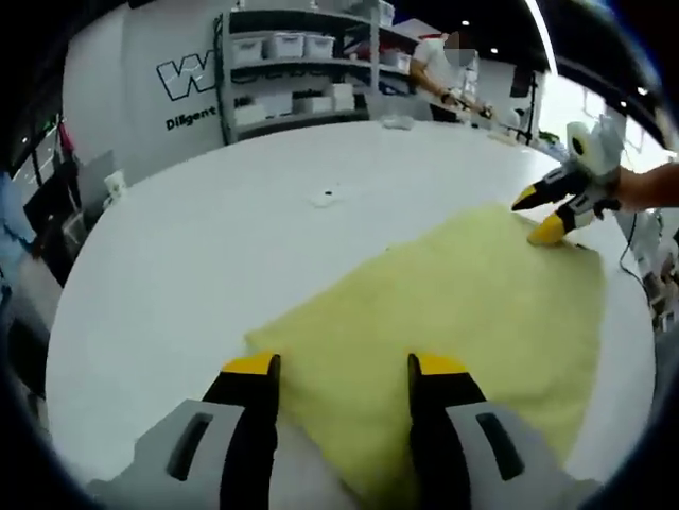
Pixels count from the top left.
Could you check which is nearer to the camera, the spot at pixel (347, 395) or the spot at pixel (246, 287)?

The nearer to the camera, of the spot at pixel (347, 395) and the spot at pixel (246, 287), is the spot at pixel (347, 395).

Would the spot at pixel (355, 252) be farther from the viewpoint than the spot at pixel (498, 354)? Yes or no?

yes

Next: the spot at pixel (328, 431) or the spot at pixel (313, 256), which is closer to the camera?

Comparing the spot at pixel (328, 431) and the spot at pixel (313, 256), the smaller distance from the camera belongs to the spot at pixel (328, 431).

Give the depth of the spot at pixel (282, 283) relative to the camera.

Judging by eye, the spot at pixel (282, 283) is 17.4 centimeters from the camera.

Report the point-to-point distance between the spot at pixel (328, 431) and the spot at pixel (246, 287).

The spot at pixel (328, 431) and the spot at pixel (246, 287) are 12.5 centimeters apart.

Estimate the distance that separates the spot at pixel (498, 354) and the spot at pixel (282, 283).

The distance separating the spot at pixel (498, 354) and the spot at pixel (282, 283) is roughly 16.7 centimeters.

